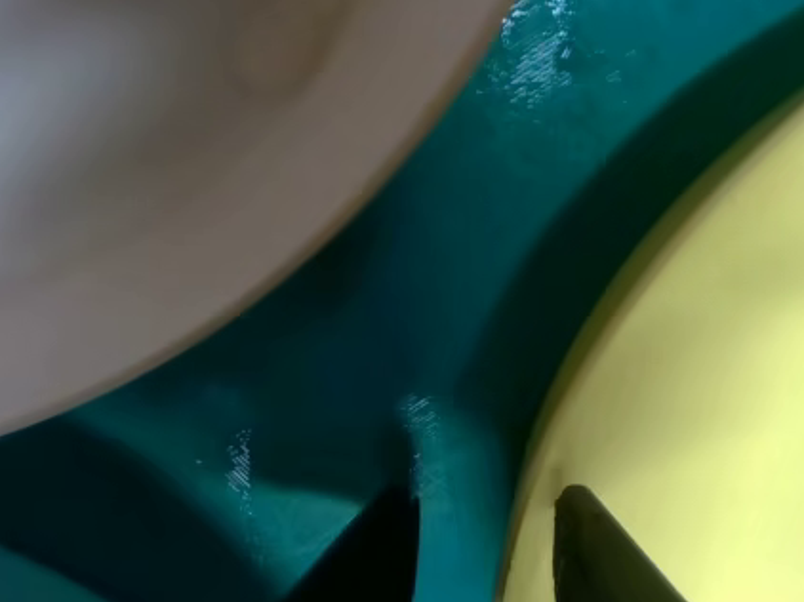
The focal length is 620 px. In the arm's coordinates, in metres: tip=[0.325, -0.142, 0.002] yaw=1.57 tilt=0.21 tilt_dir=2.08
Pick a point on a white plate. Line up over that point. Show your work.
White plate: pixel (151, 105)
Where the gripper would land: (474, 489)
Error right in the picture ~ -0.039 m
Error up in the picture ~ 0.060 m
Picture right, in the arm's axes = (cos(yaw), sin(yaw)) = (cos(1.57), sin(1.57)) = (0.001, 1.000)
Picture up, in the arm's axes = (-sin(yaw), cos(yaw)) = (-1.000, 0.001)
Move = error right * picture right + error up * picture up = -0.039 * (0.001, 1.000) + 0.060 * (-1.000, 0.001) = (-0.060, -0.039) m
Goal = tip + move = (0.325, -0.142) + (-0.060, -0.039) = (0.265, -0.181) m
Distance to move = sqrt((-0.060)**2 + (-0.039)**2) = 0.072 m
Already lined up (within 0.02 m)? 0.072 >= 0.02, so no
